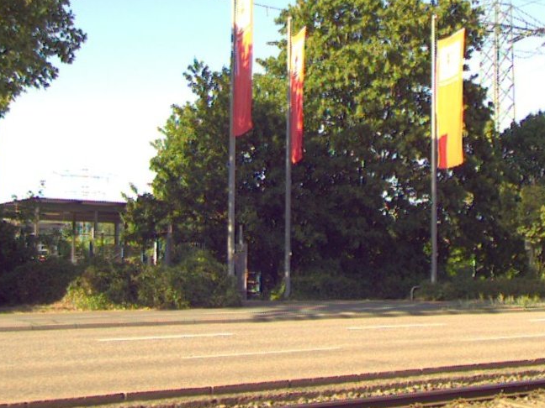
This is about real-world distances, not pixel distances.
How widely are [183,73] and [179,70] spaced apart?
8.2 inches

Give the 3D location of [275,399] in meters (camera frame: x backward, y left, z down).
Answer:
(-8.91, -0.03, 2.03)

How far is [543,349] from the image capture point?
13409 millimetres

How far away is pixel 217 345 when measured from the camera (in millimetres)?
14079

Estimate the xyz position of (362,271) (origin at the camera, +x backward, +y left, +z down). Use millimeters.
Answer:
(-34884, -3690, 2745)

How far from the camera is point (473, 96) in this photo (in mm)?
38609

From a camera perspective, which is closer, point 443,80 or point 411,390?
point 411,390

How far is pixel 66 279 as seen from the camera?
23.0 m

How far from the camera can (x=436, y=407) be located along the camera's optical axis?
901 centimetres

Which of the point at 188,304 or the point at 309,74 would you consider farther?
the point at 309,74

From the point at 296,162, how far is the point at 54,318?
18.4 meters

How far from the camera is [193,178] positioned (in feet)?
114

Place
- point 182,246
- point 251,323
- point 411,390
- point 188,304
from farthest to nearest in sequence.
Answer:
1. point 182,246
2. point 188,304
3. point 251,323
4. point 411,390

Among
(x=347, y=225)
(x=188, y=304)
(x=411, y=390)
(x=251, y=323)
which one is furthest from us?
(x=347, y=225)

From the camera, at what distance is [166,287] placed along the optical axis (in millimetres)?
23479

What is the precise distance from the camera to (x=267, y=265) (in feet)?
114

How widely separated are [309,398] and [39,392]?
2987 millimetres

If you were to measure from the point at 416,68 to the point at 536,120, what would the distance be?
1031cm

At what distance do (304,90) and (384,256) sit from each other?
7.52 metres

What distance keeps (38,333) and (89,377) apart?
21.4 ft

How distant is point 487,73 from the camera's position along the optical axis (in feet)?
204

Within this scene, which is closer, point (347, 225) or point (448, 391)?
point (448, 391)

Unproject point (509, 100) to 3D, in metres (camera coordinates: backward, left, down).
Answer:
(-62.81, -17.35, -7.31)
